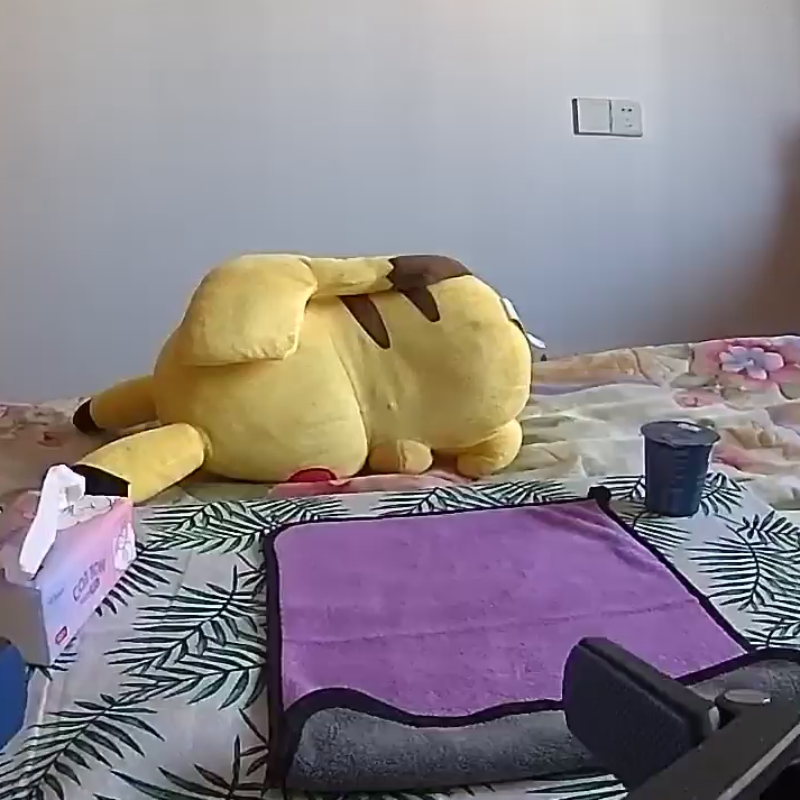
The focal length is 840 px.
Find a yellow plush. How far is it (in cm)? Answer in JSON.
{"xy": [339, 366], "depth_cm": 78.3}
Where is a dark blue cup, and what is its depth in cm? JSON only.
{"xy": [676, 447], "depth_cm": 60.3}
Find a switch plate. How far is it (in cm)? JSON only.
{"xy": [588, 112], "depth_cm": 164.0}
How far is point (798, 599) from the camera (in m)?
0.476
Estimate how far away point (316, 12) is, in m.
1.571
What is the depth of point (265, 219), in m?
1.708
